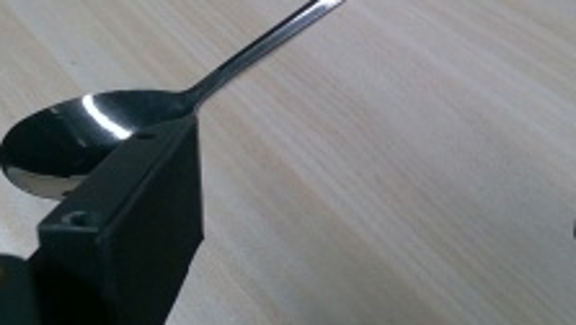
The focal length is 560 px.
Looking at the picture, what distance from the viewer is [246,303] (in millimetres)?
146

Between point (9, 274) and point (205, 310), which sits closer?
point (9, 274)

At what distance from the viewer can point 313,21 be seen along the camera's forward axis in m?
0.18

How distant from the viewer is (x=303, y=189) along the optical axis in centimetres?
15.6

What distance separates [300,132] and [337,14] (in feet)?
0.14

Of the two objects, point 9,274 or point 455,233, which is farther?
point 455,233

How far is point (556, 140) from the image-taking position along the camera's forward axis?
0.15 m

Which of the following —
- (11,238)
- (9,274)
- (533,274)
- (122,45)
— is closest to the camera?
(9,274)

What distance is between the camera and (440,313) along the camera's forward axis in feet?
0.46

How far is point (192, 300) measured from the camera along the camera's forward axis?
0.15 m

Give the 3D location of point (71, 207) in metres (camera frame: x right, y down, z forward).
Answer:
(-0.027, 0.005, 0.073)

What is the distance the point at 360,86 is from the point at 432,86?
0.02 metres

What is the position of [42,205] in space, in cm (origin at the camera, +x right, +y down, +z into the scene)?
(-6.8, 1.1, 16.5)

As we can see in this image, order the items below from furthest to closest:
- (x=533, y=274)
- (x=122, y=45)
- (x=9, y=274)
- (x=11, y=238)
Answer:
1. (x=122, y=45)
2. (x=11, y=238)
3. (x=533, y=274)
4. (x=9, y=274)

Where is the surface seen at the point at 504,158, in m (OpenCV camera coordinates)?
(0.061, -0.001, 0.153)

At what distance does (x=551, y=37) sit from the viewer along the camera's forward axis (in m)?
0.17

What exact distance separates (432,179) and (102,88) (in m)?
0.10

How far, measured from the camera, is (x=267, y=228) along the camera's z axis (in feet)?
0.50

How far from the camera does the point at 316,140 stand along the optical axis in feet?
0.53

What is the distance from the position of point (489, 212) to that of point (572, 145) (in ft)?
0.10

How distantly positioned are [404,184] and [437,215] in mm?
12

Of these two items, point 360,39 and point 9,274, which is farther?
point 360,39

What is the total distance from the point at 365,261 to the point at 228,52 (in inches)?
3.08
